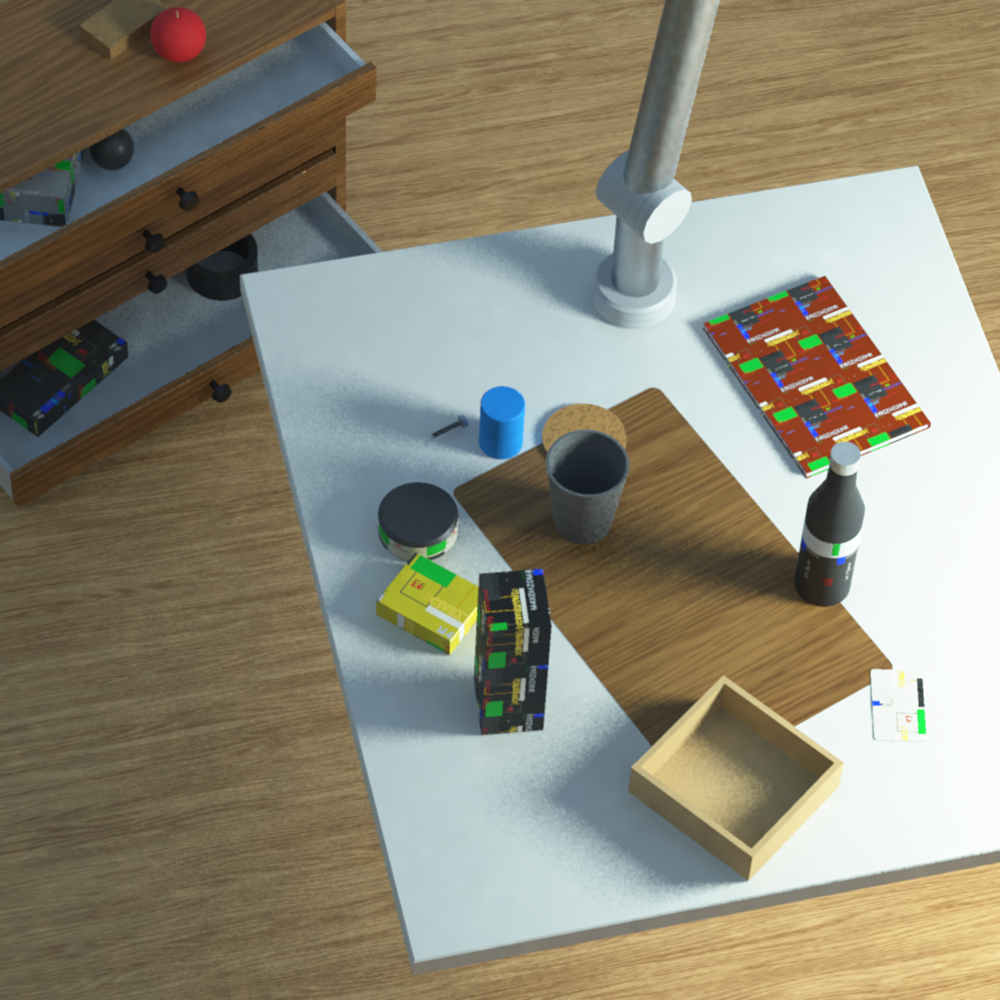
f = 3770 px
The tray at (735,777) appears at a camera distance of 383 centimeters.
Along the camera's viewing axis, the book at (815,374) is 413 centimeters out.
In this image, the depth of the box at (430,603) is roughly 392 centimeters.
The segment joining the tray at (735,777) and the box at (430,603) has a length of 37 centimeters.
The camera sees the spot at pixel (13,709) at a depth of 471 centimeters.
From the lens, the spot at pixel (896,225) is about 427 centimeters away.
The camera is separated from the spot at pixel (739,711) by 386 centimeters.
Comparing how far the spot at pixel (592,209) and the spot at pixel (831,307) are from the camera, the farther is the spot at pixel (592,209).
